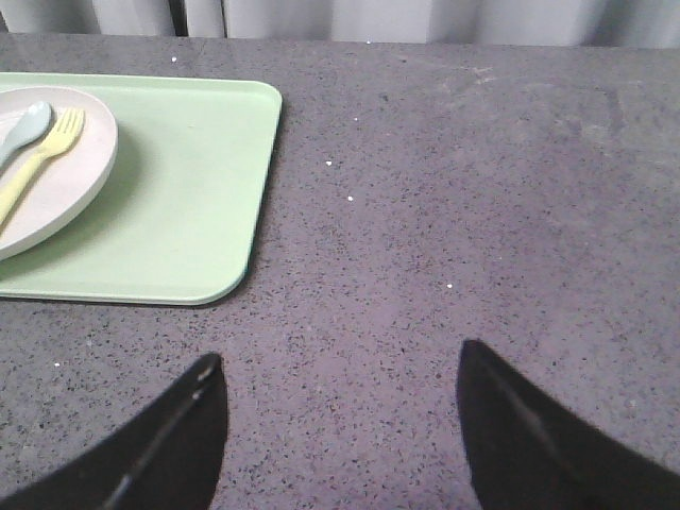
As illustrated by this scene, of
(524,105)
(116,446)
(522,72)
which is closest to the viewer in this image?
(116,446)

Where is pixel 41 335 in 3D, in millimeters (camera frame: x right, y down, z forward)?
(-189, 59, 338)

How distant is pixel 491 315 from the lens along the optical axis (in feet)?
1.145

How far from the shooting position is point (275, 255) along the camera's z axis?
38.3 centimetres

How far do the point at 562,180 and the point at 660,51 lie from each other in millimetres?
270

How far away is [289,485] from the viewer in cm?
27.7

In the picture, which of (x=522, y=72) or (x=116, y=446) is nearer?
(x=116, y=446)

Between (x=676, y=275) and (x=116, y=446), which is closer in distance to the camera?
(x=116, y=446)

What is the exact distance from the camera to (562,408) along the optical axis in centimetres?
8.7

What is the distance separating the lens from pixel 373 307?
1.156 ft

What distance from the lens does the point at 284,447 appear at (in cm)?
29.0

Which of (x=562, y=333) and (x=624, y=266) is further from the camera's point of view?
(x=624, y=266)

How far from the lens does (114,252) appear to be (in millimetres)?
383

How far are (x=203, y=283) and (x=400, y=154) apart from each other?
207mm

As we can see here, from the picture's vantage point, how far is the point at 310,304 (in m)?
0.354

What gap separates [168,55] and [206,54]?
0.134ft

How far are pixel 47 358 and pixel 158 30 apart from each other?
429 mm

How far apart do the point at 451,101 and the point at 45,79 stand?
40.5 cm

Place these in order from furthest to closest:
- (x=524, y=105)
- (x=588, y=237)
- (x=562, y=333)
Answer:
(x=524, y=105)
(x=588, y=237)
(x=562, y=333)

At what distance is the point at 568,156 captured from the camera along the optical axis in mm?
460

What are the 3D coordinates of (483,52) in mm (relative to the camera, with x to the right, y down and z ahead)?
(162, -209, 578)

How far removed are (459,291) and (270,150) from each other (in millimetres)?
201

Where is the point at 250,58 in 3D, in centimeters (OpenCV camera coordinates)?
(-9.4, -19.9, 56.9)
